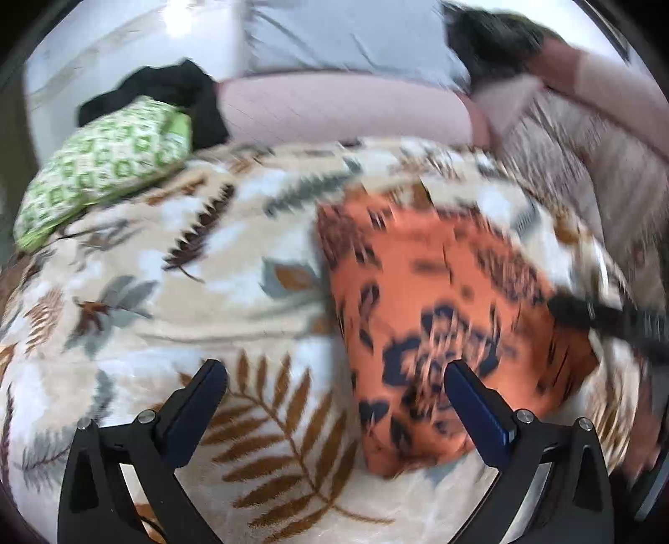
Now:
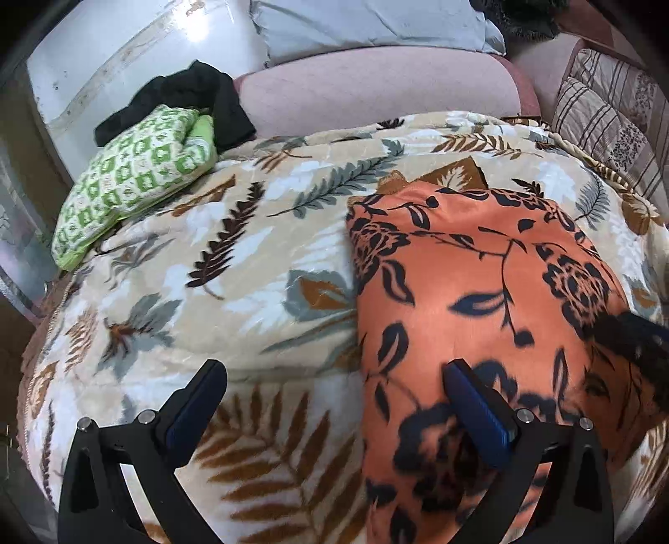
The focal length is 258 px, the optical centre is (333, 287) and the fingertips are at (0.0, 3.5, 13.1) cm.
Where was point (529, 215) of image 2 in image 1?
[468, 228]
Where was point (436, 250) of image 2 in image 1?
[394, 249]
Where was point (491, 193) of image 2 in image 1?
[436, 209]
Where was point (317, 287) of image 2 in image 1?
[290, 273]
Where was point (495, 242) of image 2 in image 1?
[441, 246]
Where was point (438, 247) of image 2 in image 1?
[395, 246]
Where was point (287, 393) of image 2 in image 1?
[270, 356]
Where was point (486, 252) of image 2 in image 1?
[434, 254]
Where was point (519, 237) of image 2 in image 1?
[461, 243]
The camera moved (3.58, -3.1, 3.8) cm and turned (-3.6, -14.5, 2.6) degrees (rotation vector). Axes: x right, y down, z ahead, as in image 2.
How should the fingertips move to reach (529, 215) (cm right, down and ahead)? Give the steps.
Match in image 1: (468, 228)
Lens distortion: too large to triangulate
Depth by eye ≈ 16.5 cm
Right of the camera ≈ 16.7 cm
Down from the camera ≈ -6.2 cm
From the fingertips = (right, down, depth) - fingertips = (16.7, -6.2, 16.5) - (0.0, 3.5, 13.1) = (16.7, -9.7, 3.4) cm
Between the fingers? no
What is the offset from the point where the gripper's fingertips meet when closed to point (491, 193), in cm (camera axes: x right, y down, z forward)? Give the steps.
Match in image 1: (436, 209)
Lens distortion: too large to triangulate
Depth by eye ≈ 19.0 cm
Right of the camera ≈ 14.4 cm
Down from the camera ≈ -8.6 cm
From the fingertips = (right, down, depth) - fingertips = (14.4, -8.6, 19.0) - (0.0, 3.5, 13.1) = (14.4, -12.1, 5.9) cm
Between the fingers? no
